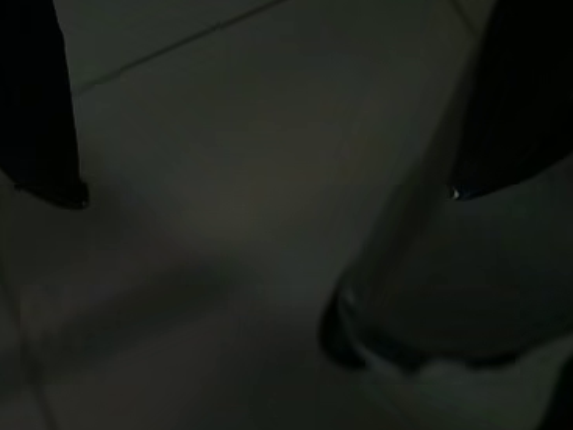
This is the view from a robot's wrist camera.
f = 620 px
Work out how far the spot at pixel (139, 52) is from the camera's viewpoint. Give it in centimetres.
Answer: 75.0 cm.
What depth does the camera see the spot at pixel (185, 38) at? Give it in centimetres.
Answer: 75.7 cm.
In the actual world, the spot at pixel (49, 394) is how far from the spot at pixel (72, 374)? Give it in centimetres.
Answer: 3.2 cm.
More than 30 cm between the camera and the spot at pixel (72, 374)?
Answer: Yes.
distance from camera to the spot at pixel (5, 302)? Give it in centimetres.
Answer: 63.9 cm.
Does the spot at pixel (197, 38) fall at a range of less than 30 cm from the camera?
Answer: No.
